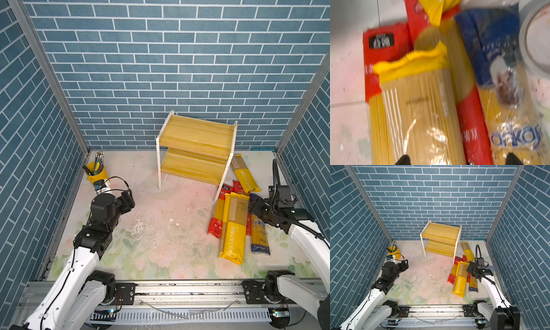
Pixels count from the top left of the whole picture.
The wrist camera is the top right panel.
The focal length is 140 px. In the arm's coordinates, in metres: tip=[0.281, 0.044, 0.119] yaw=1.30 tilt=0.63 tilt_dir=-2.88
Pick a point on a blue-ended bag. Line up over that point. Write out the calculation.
Blue-ended bag: at (491, 39)
Where the gripper would land: (478, 126)
Gap right in the image ≈ 0.018 m
Gap up in the image ≈ 0.096 m
Image right, in the arm's axes = (cos(yaw), sin(yaw)) = (cos(1.30), sin(1.30)) = (0.267, 0.964)
Image up, in the arm's axes = (-sin(yaw), cos(yaw)) = (-0.964, 0.267)
Move = gap right · image right + gap up · image up = 0.018 · (0.267, 0.964) + 0.096 · (-0.964, 0.267) = (-0.088, 0.043) m
Goal = tip + move = (0.281, 0.044) + (-0.088, 0.043) = (0.193, 0.087) m
Distance to move = √((-0.088)² + 0.043²) = 0.098 m
Lined up before the move (within 0.02 m)? 0.098 ≥ 0.02, so no
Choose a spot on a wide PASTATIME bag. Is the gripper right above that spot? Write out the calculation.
Wide PASTATIME bag: at (423, 104)
Where the gripper would land: (478, 126)
Gap right in the image ≈ -0.051 m
Gap up in the image ≈ 0.026 m
Image right, in the arm's axes = (cos(yaw), sin(yaw)) = (cos(1.30), sin(1.30)) = (0.267, 0.964)
Image up, in the arm's axes = (-sin(yaw), cos(yaw)) = (-0.964, 0.267)
Move = gap right · image right + gap up · image up = -0.051 · (0.267, 0.964) + 0.026 · (-0.964, 0.267) = (-0.039, -0.042) m
Goal = tip + move = (0.281, 0.044) + (-0.039, -0.042) = (0.242, 0.002) m
Distance to move = √((-0.039)² + (-0.042)²) = 0.057 m
Lined up (within 0.02 m)? 0.057 ≥ 0.02, so no
